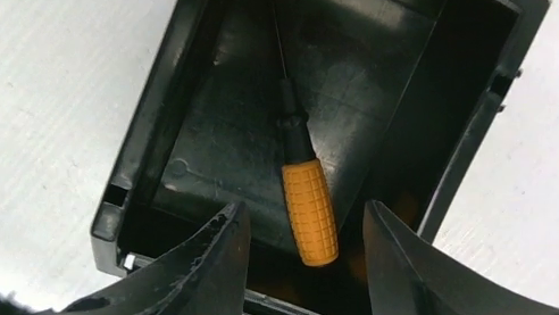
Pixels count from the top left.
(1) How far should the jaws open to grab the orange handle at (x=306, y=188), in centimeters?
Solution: 2.1 cm
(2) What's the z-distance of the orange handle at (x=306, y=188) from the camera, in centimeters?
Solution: 24.0 cm
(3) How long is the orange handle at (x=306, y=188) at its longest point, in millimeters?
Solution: 52 mm
